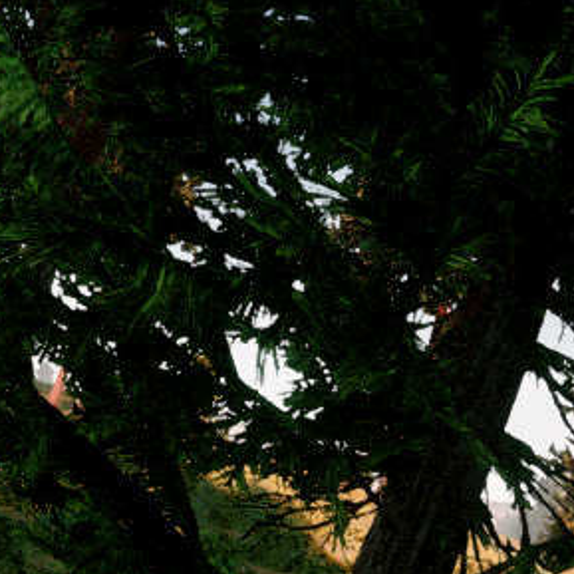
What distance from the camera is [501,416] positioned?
3.37 metres

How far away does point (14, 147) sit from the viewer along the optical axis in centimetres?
102

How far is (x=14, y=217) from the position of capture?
1.59m

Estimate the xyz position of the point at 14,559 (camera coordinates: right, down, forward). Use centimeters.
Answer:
(-631, 632, 1322)

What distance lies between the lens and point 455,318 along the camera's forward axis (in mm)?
11052

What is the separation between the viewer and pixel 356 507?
133 inches

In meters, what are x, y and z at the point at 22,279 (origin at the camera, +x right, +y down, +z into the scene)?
(-1.12, -0.02, 2.59)

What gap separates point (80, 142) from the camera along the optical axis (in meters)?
11.8

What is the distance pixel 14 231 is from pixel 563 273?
2.66 metres

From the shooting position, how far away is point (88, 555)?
1.82 metres

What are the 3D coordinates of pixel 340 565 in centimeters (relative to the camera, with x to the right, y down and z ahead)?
(217, 1162, 2533)

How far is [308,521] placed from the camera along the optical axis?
28965 millimetres

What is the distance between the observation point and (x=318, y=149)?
3.54 metres
